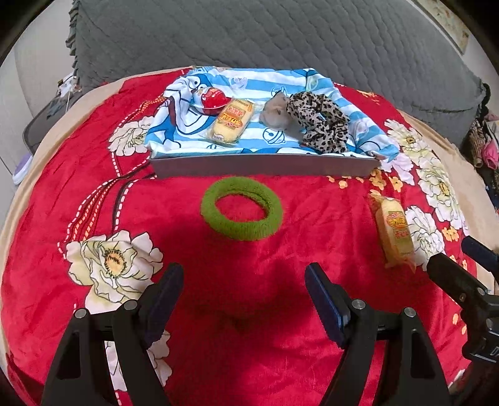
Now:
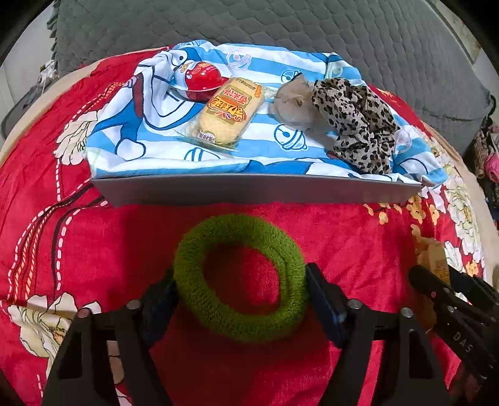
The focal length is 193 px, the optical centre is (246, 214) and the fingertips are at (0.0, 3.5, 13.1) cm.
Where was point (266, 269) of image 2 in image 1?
[256, 208]
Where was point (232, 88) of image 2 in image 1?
[233, 106]
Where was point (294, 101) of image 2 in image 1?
[275, 111]
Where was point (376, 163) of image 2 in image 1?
[332, 146]
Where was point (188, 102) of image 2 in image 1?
[204, 116]
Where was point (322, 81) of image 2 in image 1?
[294, 95]
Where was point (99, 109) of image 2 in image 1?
[139, 120]
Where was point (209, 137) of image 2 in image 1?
[220, 138]
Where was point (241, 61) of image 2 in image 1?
[240, 83]
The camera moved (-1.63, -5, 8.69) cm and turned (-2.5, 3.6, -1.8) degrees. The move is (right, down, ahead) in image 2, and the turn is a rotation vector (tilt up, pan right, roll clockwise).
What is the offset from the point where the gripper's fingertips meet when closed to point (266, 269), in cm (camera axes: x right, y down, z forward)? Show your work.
In image 1: (256, 208)
Lens distortion: small
Without the rotation = (256, 208) rotated by (2.5, -3.6, 1.8) degrees = (244, 200)
Shift in y = 200 − 269 = -69 px
Pixels from centre = 200 − 214 = -14 px
Depth = (focal length × move down − pixels from centre × move ahead) / shift = (193 × (-5) − (-14) × 8.69) / (-69) = (-965 − (-121.66)) / (-69) = -843.34 / (-69) = 12.2 cm
Right of the camera = (x − centre x) × depth / focal length = (266 − 246) × 12.2 / 193 = 1.3 cm
Down from the camera = (y − centre y) × depth / focal length = (269 − 214) × 12.2 / 193 = 3.5 cm
Offset = (right, down, depth) − fingertips = (1.3, 3.5, 12.2) − (0.0, 3.5, 13.1) = (1.3, 0.0, -0.9) cm
Would the fingertips close on that exact spot? yes
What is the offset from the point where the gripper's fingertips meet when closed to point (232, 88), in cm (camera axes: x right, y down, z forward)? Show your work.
In image 1: (233, 106)
Lens distortion: too large to triangulate
Estimated depth ≈ 14.7 cm
Right of the camera ≈ -1.3 cm
Down from the camera ≈ -11.3 cm
Offset = (right, down, depth) − fingertips = (-1.3, -11.3, 14.7) − (0.0, 3.5, 13.1) = (-1.3, -14.8, 1.6) cm
Would the fingertips close on that exact spot? no
